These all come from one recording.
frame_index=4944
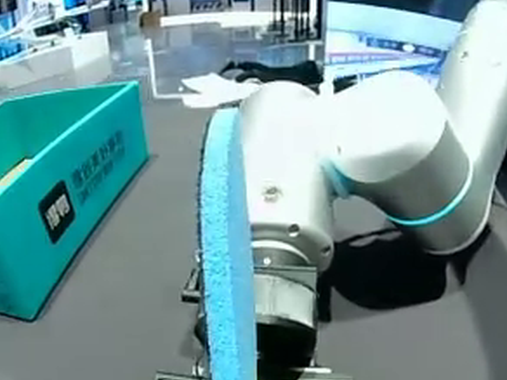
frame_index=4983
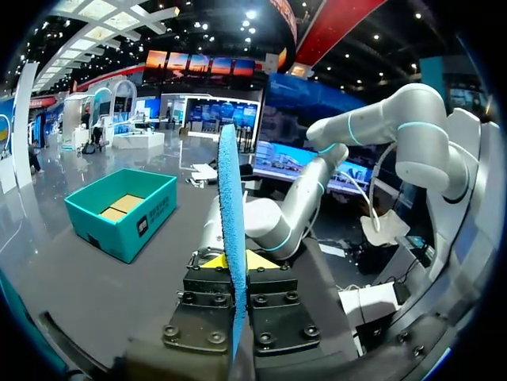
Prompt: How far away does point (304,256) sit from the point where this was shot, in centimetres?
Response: 52.8 cm

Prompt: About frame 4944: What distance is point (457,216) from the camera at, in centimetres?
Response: 28.0 cm

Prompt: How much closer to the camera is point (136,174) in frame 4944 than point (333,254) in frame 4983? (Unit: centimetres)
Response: 103.6 cm

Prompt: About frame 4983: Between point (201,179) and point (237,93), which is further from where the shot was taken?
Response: Point (237,93)

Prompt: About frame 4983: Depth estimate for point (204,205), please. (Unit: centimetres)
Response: 75.8 cm

